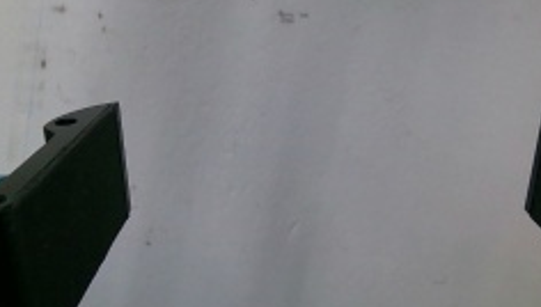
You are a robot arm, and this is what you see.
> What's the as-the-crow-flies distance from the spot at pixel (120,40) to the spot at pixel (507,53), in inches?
8.3 inches
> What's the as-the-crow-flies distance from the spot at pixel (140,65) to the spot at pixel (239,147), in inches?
2.8 inches
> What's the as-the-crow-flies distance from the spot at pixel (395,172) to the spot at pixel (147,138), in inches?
5.4 inches
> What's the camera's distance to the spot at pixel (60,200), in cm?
8.1 centimetres
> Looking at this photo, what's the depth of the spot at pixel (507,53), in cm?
25.9 centimetres
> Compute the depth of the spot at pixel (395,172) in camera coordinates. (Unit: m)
0.270 metres
